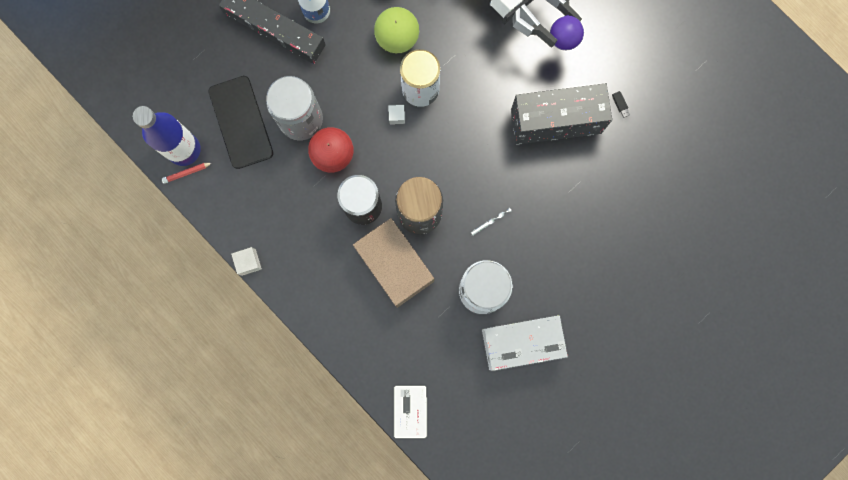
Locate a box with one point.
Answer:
(394, 262)

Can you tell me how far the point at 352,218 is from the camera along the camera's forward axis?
60.22 inches

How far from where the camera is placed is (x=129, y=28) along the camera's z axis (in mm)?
1637

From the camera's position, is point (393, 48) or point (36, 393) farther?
point (36, 393)

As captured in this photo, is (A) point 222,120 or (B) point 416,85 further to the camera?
(A) point 222,120

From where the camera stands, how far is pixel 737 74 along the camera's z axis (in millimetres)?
1621

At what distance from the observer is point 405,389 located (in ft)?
5.11

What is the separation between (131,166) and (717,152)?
139.9 cm

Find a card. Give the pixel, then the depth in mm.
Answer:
(409, 411), 1554 mm

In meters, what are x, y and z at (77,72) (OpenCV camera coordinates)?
(-0.614, -0.297, 1.628)

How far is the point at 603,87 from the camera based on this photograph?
1520 mm

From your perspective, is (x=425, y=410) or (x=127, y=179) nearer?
(x=425, y=410)

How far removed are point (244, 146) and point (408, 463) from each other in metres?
0.94

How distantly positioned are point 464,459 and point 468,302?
28.4cm

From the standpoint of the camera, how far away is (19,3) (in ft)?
5.39

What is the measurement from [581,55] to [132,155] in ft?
2.65

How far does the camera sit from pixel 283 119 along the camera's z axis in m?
1.48

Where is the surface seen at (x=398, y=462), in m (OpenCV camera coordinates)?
(-0.060, 0.527, 2.177)

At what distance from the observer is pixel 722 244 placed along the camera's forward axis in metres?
1.58
